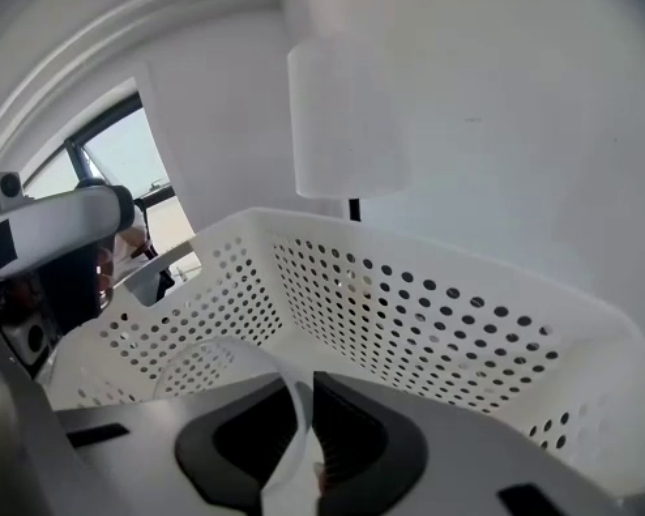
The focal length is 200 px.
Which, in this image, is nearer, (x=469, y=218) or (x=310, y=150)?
(x=310, y=150)

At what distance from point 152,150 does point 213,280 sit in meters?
2.109

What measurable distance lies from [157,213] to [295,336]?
2.016 m

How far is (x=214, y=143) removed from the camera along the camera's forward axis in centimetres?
122.2

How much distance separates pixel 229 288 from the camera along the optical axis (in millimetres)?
229

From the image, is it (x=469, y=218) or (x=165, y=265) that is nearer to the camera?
(x=165, y=265)

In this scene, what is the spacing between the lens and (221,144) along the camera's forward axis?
1.243 metres

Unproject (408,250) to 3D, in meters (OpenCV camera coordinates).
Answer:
(0.057, -0.006, 0.128)

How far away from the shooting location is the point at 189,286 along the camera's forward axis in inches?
7.66

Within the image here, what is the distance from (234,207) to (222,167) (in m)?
0.326

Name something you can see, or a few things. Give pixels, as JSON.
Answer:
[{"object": "basket", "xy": [443, 325]}, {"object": "white cup", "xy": [217, 367]}]

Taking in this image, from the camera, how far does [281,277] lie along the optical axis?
26.3 centimetres

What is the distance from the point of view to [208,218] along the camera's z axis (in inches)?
58.76

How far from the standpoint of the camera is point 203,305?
208 millimetres

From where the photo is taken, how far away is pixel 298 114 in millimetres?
201

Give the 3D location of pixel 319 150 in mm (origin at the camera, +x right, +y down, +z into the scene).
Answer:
(-3, -122, 212)

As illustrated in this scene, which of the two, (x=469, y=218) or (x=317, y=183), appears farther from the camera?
(x=469, y=218)

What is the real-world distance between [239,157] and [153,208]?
3.292 ft
